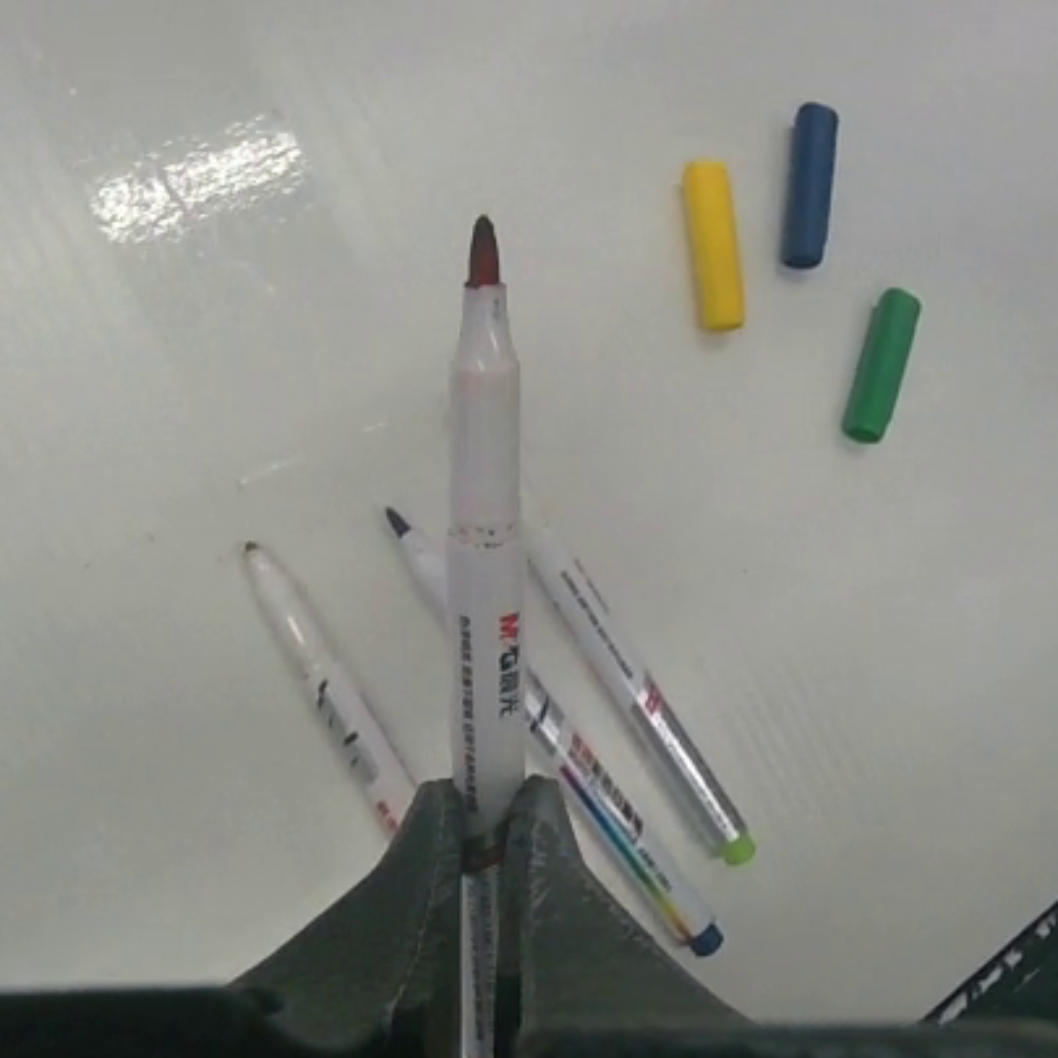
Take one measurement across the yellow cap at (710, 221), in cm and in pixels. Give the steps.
Real span ≈ 4.3 cm
Opposite edges: (704, 159), (722, 330)
Span in the image = √((722 - 704)² + (330 - 159)²) = 172 px
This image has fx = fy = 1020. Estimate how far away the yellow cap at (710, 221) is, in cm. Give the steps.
Depth = focal length · real span / span in the image = 1020 · 4.3 / 172 = 25.5 cm
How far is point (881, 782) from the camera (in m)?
0.28
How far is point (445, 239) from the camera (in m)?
0.24
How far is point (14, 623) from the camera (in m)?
0.20
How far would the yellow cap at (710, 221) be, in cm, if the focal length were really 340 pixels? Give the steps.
Depth = focal length · real span / span in the image = 340 · 4.3 / 172 = 8.5 cm
